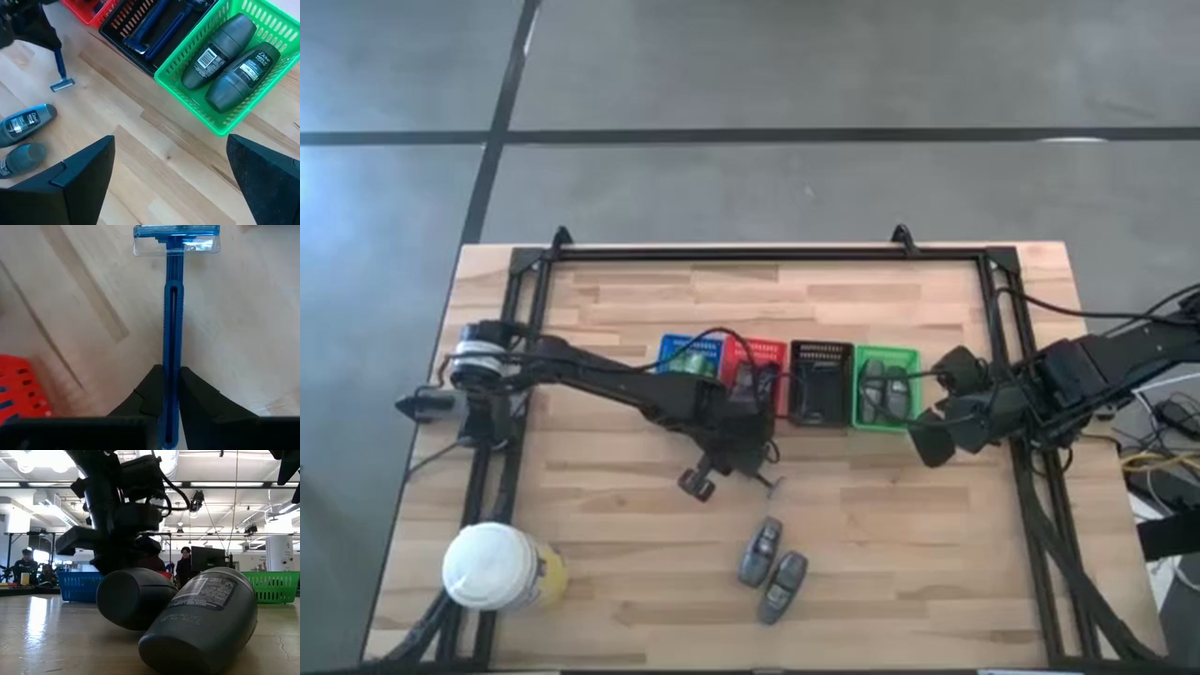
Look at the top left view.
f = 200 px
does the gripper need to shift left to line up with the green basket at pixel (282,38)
No.
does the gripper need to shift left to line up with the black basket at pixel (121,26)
Yes.
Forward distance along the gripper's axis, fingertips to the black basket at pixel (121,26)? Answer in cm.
Approx. 23.3 cm.
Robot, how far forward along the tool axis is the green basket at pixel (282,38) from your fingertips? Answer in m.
Approx. 0.168 m.
